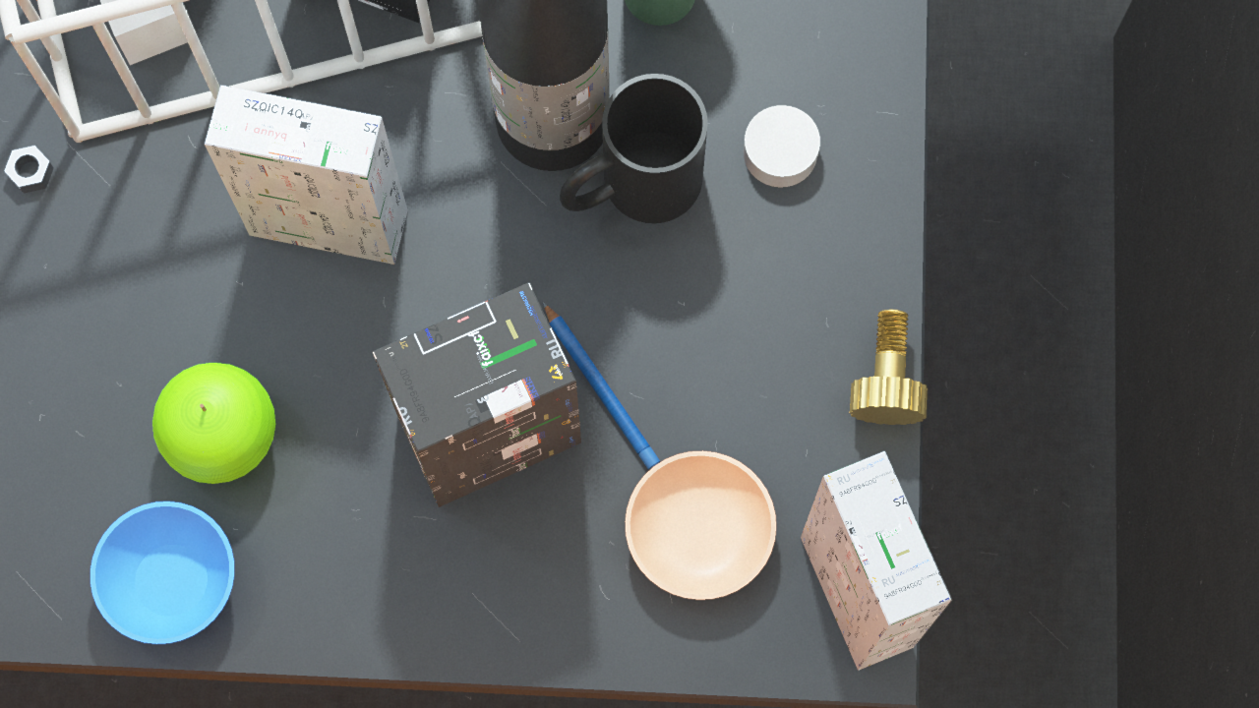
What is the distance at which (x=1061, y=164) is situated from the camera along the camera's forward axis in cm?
255.5

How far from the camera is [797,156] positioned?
154.4 centimetres

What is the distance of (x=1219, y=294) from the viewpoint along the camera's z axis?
2045 millimetres

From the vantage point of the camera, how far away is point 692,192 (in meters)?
1.531

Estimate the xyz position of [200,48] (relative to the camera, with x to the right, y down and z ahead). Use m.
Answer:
(-0.269, -0.191, 1.487)

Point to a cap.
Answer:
(781, 146)

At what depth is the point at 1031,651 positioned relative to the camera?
7.927ft

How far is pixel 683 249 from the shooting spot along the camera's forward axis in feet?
5.087

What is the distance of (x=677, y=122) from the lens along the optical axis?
60.56 inches

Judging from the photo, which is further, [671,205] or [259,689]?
[259,689]

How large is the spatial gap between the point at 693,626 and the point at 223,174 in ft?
1.322

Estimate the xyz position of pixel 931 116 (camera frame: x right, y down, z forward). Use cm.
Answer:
(32.8, -25.7, 256.9)

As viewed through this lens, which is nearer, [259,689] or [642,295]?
[642,295]

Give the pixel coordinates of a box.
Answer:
(308, 173)

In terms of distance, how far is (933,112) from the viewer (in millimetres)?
2570

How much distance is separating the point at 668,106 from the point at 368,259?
220 millimetres

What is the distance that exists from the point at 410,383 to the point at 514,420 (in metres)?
0.066

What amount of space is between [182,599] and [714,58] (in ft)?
1.631
